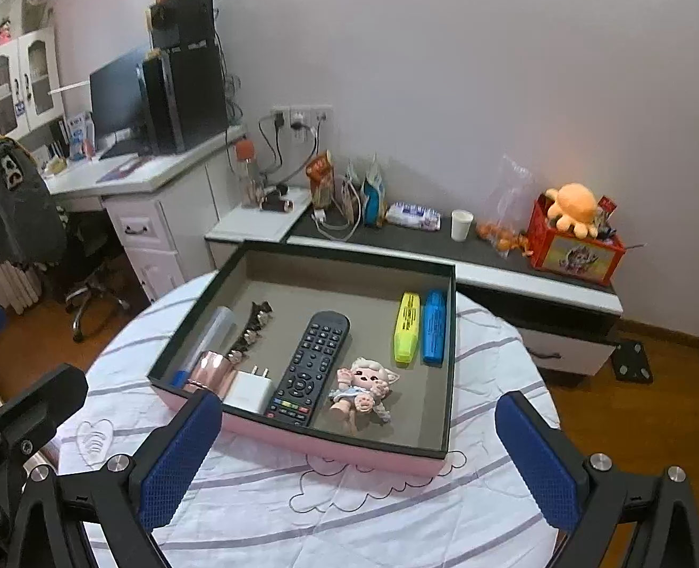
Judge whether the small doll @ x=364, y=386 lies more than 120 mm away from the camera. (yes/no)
yes
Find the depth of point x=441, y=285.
Looks like 393 mm.
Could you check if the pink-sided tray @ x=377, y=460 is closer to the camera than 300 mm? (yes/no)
yes
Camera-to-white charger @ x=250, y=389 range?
Depth: 292 mm.
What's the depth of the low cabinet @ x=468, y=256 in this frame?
1007 mm from the camera.
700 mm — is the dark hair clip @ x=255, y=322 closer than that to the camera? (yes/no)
yes
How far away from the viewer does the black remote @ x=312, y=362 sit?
Roughly 323 mm from the viewpoint.
